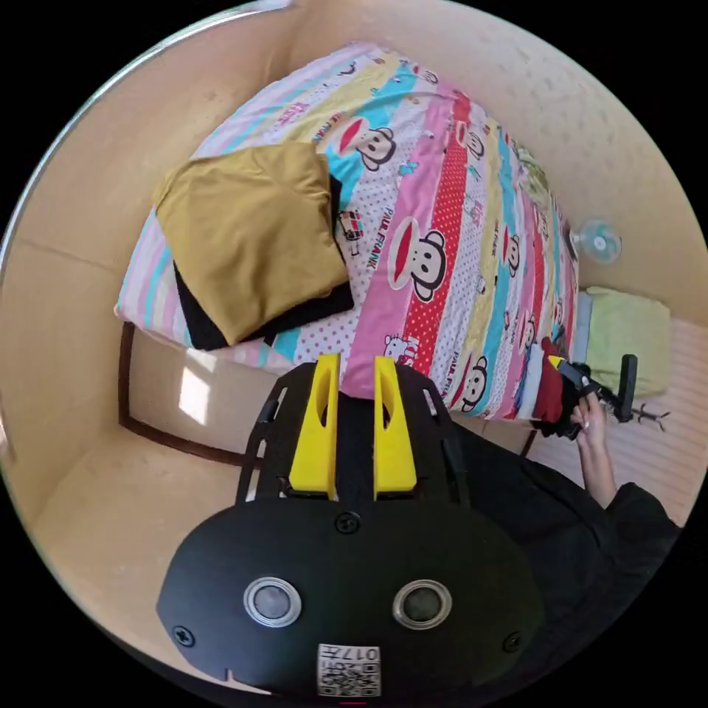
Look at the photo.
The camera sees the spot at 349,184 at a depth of 34.7 cm.
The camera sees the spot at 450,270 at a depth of 47.8 cm.
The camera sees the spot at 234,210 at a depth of 20.4 cm.
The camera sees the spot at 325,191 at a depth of 23.4 cm.
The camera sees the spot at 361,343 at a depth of 41.5 cm.
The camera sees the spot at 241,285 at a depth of 24.8 cm.
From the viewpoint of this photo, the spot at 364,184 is 35.9 cm away.
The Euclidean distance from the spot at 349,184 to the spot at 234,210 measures 27.2 cm.
